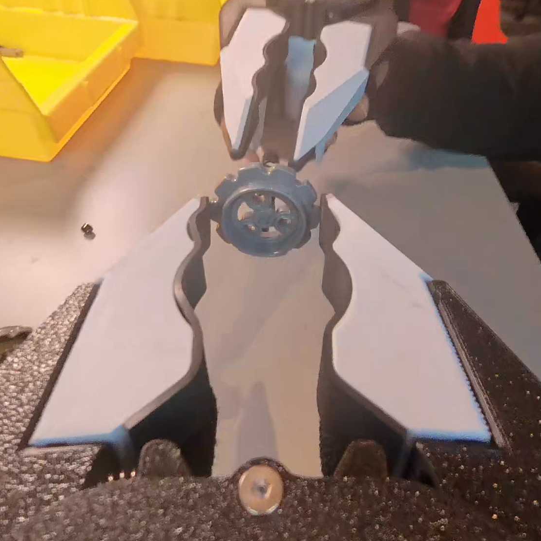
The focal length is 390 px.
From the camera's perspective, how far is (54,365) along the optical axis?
7.5cm

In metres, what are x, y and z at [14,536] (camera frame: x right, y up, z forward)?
(-0.031, -0.032, 0.051)

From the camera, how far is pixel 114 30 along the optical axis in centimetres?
41.1

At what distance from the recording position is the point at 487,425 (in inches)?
2.61

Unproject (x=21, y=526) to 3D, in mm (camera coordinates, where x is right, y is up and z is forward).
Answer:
(-31, -32, 52)

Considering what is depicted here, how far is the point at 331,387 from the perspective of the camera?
0.251ft

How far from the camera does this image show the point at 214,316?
25.0cm

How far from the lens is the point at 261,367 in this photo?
231 mm

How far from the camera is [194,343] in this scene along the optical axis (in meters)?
0.08

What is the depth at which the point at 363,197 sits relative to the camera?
327 mm

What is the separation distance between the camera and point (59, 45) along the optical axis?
432 mm

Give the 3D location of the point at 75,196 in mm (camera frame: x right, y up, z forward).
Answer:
(-155, 61, 309)
